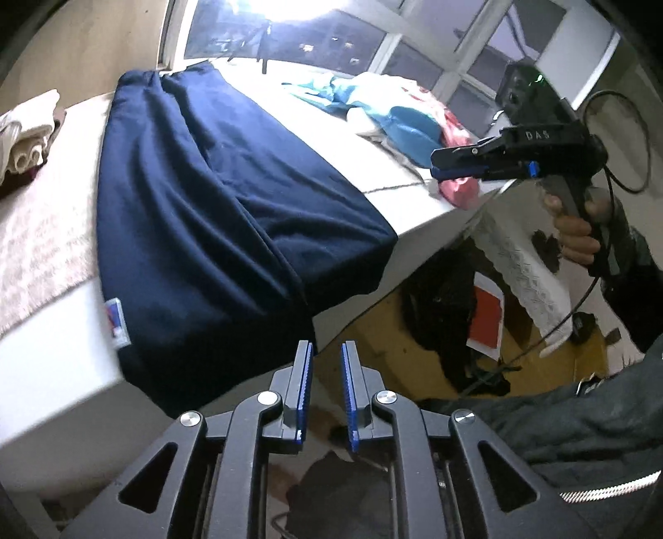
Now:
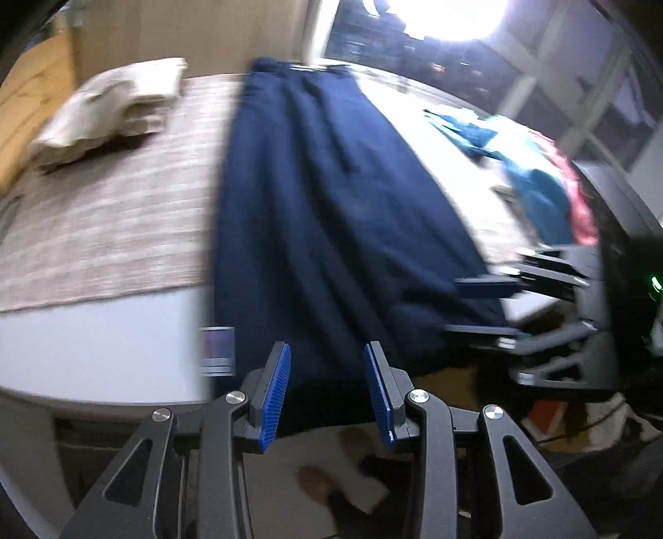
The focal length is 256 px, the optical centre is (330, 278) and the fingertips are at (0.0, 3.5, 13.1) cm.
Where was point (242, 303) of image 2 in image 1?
[130, 277]
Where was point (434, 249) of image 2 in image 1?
[300, 189]
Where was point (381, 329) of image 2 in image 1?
[261, 264]
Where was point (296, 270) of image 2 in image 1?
[173, 237]
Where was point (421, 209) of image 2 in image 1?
[284, 162]
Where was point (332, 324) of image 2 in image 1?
[209, 272]
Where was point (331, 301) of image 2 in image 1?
[208, 253]
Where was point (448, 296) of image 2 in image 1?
[321, 224]
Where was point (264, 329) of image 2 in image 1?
[155, 293]
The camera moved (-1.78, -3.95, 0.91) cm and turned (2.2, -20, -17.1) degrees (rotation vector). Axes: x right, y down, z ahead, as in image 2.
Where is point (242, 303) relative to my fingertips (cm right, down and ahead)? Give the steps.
In image 1: (130, 277)
Lens distortion: too large to triangulate
Depth by eye ≈ 15.2 cm
Right of the camera ≈ -5.4 cm
Down from the camera ≈ 1.5 cm
Offset = (right, down, depth) − fingertips = (-5.4, 1.5, 15.2) − (0.0, 3.5, 13.1) = (-5.4, -2.0, 2.1) cm
Between the fingers? no
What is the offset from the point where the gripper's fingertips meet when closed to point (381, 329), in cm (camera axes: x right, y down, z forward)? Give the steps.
In image 1: (261, 264)
Lens distortion: small
With the camera's turn undone = (261, 264) rotated by (-2.2, 20, 17.1) degrees = (356, 268)
Disparity in y = 268 − 329 = -61 px
Pixels from centre = 268 − 278 = -10 px
Depth = (focal length × move down − pixels from centre × move ahead) / disparity = (256 × (-3.95) − (-10) × 0.91) / (-61) = (-1011.2 − (-9.1)) / (-61) = -1002.1 / (-61) = 16.4 cm
Right of the camera = (x − centre x) × depth / focal length = (381 − 330) × 16.4 / 256 = 3.3 cm
Down from the camera = (y − centre y) × depth / focal length = (329 − 278) × 16.4 / 256 = 3.3 cm
Offset = (right, down, depth) − fingertips = (3.3, 3.3, 16.4) − (0.0, 3.5, 13.1) = (3.3, -0.2, 3.3) cm
Between the fingers? no
